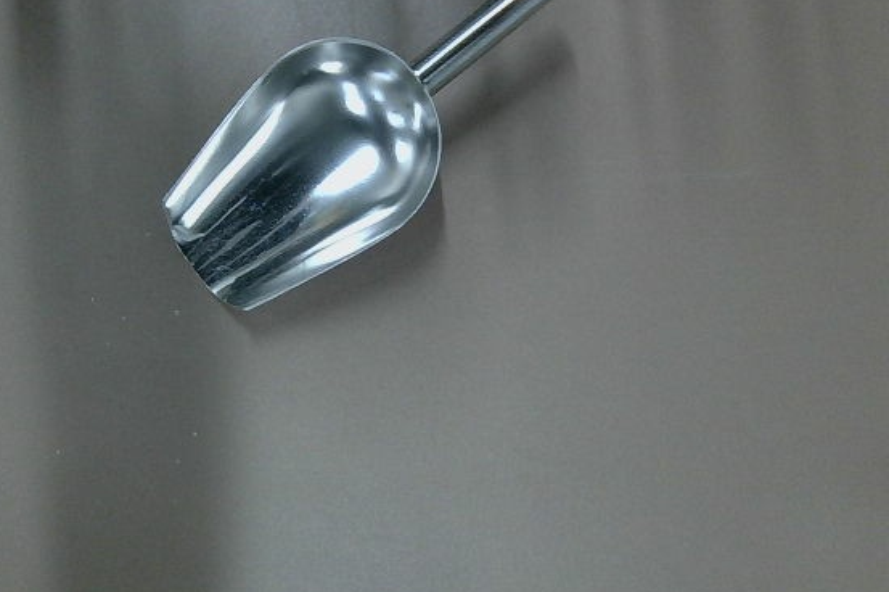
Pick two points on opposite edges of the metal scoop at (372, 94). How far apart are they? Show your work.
Physical size ≈ 7.9 cm
Edges: (319, 41), (439, 161)
Size in pixels = sqrt((439 - 319)^2 + (161 - 41)^2) = 170 px
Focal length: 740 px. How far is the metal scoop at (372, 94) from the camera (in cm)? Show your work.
Depth = focal length * physical size / size in pixels = 740 * 7.9 / 170 = 34.4 cm
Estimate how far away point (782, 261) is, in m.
0.381
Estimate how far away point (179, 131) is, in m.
0.382
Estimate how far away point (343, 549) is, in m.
0.374
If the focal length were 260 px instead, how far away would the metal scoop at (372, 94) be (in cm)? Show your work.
Depth = focal length * physical size / size in pixels = 260 * 7.9 / 170 = 12.1 cm
